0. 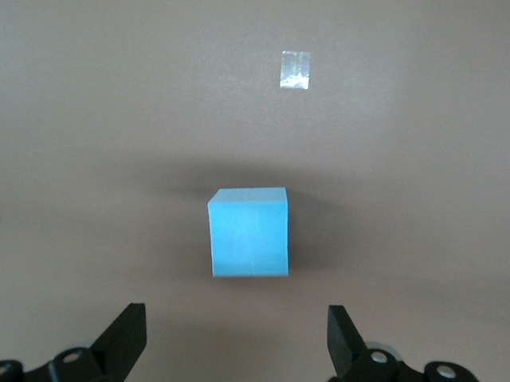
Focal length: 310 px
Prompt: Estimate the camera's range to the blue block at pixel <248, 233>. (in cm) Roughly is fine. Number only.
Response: 21

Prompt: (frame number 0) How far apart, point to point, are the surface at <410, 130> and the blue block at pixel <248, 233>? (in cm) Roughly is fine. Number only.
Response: 16

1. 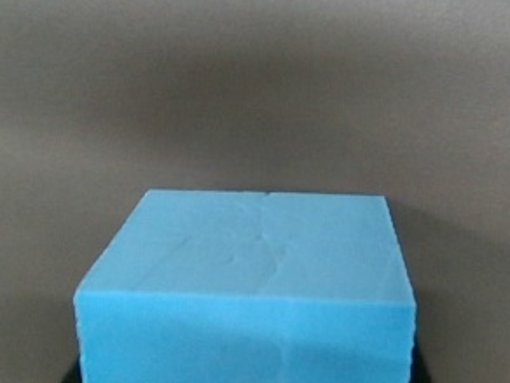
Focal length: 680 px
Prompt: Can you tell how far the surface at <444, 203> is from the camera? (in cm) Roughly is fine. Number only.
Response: 17

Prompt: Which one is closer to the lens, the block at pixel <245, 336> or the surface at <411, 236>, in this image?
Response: block at pixel <245, 336>

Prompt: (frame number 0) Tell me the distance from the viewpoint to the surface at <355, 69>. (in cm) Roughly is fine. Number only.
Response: 25

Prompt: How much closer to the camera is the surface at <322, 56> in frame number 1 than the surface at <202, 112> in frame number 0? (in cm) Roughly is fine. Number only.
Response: 10

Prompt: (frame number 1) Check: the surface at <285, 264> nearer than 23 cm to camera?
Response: yep

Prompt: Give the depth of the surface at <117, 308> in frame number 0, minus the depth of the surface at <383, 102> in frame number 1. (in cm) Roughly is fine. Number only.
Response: 15

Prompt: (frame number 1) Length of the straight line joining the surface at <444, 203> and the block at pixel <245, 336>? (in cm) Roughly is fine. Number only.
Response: 7

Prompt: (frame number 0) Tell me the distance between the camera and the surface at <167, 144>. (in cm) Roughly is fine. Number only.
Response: 27

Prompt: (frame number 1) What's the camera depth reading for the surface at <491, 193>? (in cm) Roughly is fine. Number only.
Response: 17

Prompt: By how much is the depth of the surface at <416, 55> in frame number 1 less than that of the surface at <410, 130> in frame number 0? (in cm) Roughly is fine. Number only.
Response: 10

